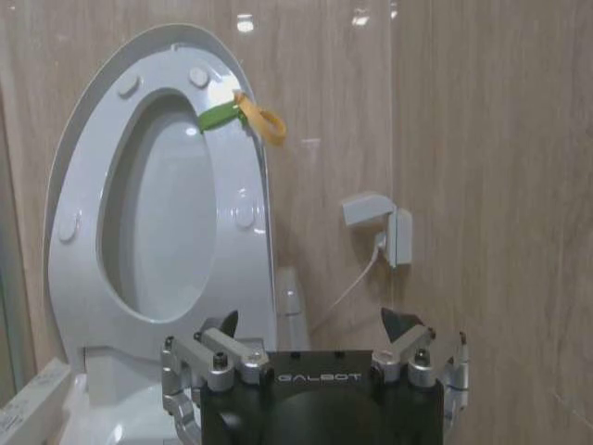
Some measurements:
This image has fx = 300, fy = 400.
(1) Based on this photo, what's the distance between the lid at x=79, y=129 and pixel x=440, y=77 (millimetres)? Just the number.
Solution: 618
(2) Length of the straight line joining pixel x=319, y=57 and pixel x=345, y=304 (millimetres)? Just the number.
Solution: 493
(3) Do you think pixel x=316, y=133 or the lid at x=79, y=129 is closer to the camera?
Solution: lid at x=79, y=129
